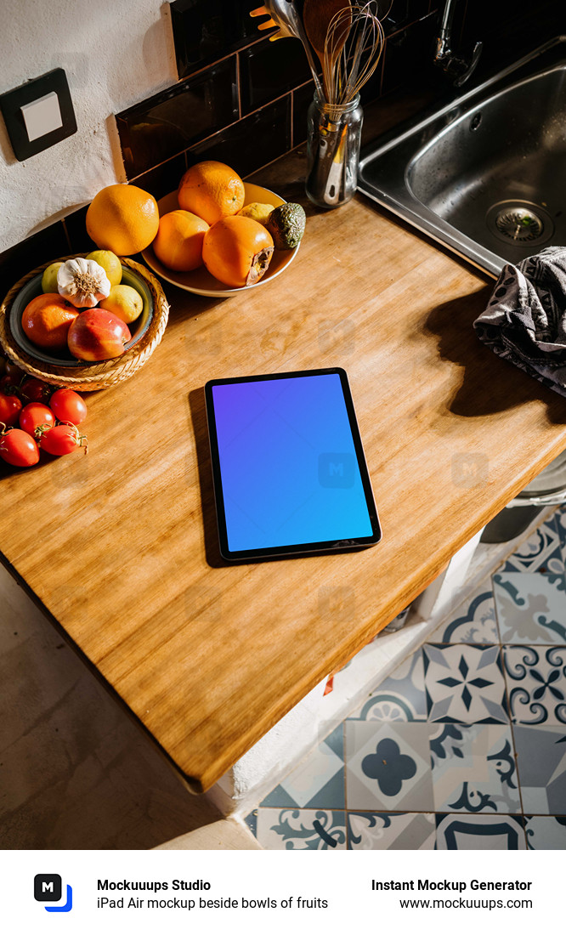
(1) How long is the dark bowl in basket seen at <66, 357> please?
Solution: Approximately 17.7 centimeters.
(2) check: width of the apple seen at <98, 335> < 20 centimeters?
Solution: yes
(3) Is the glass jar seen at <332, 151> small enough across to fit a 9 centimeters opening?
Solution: yes
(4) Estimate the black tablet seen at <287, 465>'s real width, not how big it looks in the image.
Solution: Looks like 18.1 centimeters.
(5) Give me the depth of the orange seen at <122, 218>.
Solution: I'd say 119.8 centimeters.
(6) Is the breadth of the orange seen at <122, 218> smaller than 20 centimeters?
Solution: yes
